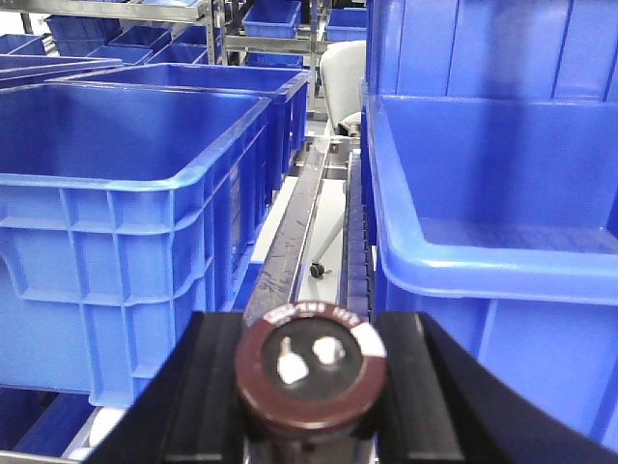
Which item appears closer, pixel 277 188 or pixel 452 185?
pixel 452 185

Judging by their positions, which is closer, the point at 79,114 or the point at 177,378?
the point at 177,378

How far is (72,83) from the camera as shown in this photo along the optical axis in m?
0.610

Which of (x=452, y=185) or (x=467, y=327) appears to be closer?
(x=467, y=327)

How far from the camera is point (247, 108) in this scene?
599 mm

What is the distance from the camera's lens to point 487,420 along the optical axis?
70 mm

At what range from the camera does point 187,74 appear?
37.60 inches

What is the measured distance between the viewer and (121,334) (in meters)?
0.296

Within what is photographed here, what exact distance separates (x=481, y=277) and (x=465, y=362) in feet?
0.364

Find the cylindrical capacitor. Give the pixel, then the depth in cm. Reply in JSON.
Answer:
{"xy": [312, 372], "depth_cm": 8.4}

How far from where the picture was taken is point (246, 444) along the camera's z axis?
0.085 metres

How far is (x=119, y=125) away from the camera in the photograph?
2.040 feet

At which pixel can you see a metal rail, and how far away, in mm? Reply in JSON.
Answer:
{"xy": [295, 233], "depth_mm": 548}

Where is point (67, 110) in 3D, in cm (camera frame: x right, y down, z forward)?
(-31.1, -13.5, 61.4)

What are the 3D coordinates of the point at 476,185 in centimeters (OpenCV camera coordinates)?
(21.0, -3.9, 60.1)

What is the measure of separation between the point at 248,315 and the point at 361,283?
146 millimetres

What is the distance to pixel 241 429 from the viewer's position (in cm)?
8.2

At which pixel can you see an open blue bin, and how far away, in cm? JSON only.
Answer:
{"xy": [126, 192], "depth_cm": 26.0}

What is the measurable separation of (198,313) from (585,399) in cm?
20.2

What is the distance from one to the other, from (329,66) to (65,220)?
1223 mm
